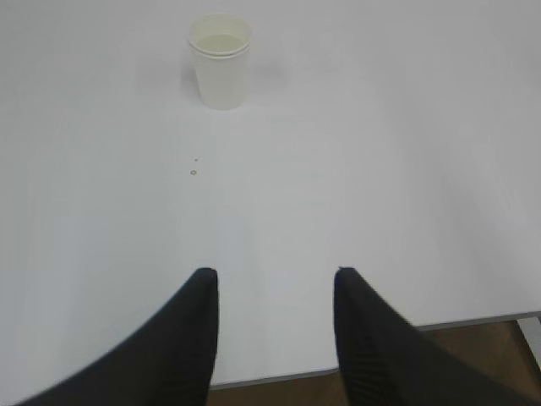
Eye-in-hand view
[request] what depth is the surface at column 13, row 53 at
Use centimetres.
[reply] Around 54.0cm.
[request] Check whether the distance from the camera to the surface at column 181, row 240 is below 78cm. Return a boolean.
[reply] true
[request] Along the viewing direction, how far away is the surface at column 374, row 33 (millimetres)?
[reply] About 612mm from the camera.
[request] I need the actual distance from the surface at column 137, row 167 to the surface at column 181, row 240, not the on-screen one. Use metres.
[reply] It comes to 0.103m.
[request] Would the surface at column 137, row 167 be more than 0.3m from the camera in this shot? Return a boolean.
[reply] true
